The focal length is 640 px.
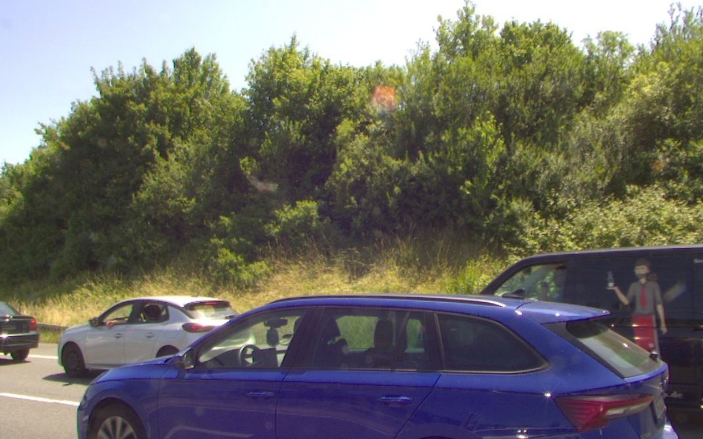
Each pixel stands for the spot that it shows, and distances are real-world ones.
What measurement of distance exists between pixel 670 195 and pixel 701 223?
2427 mm

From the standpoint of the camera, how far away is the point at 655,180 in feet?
68.8

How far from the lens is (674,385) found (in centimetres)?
335

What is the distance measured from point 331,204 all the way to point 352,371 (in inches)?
820

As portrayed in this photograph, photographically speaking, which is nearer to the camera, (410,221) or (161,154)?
(410,221)

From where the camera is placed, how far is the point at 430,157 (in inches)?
938

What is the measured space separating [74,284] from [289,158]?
10.8 m

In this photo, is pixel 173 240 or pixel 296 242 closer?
pixel 296 242

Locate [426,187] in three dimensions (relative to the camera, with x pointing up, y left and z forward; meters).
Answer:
(1.06, -2.69, 23.57)

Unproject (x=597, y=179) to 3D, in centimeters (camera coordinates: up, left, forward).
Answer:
(115, -767, 2060)

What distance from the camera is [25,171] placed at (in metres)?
37.5

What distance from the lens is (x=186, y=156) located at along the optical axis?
3202 cm

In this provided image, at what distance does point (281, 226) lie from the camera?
25.3 metres

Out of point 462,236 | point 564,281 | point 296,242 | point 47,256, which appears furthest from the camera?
point 47,256

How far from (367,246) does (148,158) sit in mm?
12773

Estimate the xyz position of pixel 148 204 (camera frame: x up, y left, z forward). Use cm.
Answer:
(65, 929, 2904)

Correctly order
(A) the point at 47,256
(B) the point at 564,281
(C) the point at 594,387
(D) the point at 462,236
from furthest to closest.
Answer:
(A) the point at 47,256 > (D) the point at 462,236 > (B) the point at 564,281 > (C) the point at 594,387

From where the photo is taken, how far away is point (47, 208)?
32134 mm

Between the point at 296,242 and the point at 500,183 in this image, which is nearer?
the point at 500,183

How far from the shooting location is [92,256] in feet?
99.6

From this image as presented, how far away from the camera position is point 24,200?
116 feet

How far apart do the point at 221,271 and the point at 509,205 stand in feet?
36.2

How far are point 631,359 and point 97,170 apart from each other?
31.1 meters
